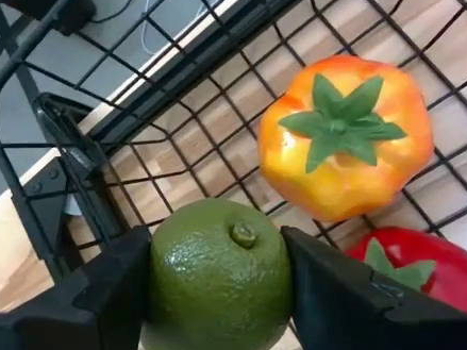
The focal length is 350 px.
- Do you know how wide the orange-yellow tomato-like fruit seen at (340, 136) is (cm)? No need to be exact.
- 7 centimetres
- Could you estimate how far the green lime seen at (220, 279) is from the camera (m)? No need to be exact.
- 0.08 metres
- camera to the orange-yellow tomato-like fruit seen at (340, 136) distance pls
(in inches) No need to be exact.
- 6 inches
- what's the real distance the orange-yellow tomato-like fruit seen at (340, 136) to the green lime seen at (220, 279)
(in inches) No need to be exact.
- 4 inches
